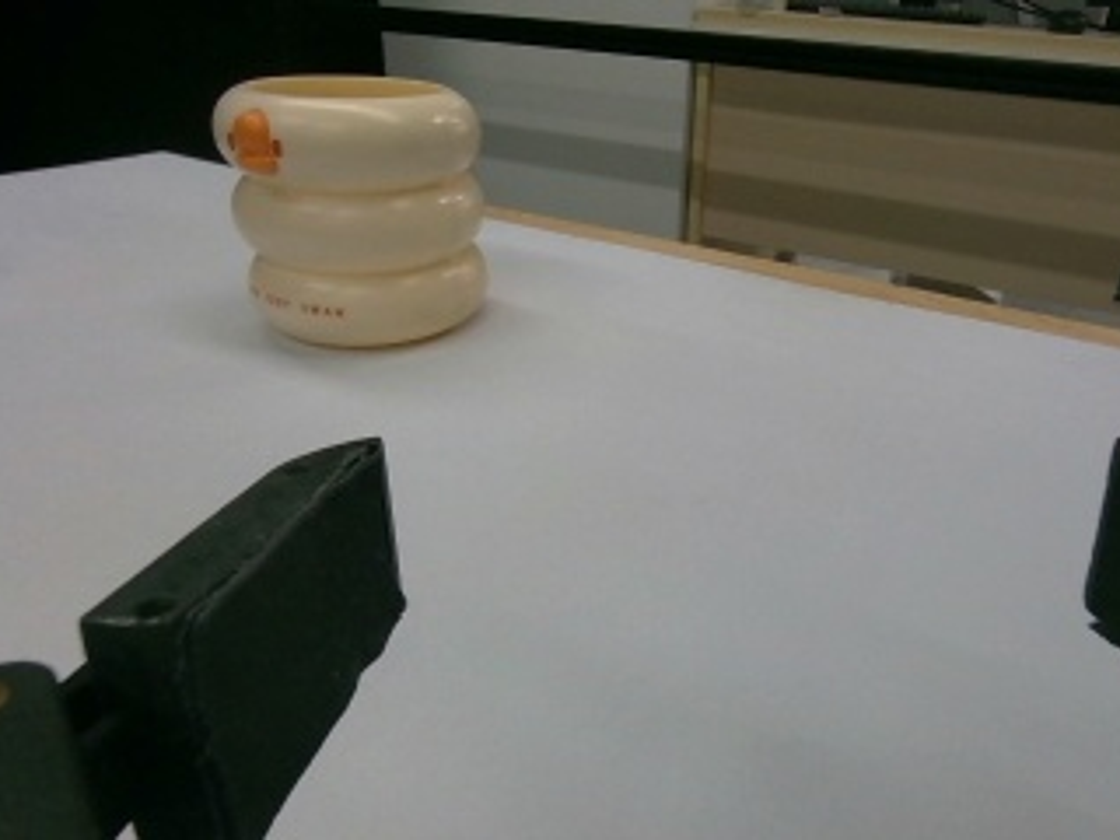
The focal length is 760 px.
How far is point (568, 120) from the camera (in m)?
1.545
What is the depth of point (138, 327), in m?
0.333
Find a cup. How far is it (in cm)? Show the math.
Pixel: (351, 148)
Opposite edges: (233, 215), (481, 203)
Span in the image = √((481 − 233)² + (215 − 203)²) = 248 px
True span ≈ 9.9 cm
Distance from the camera = focal length × true span / span in the image = 760 × 9.9 / 248 = 30.3 cm
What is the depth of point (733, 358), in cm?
34.3
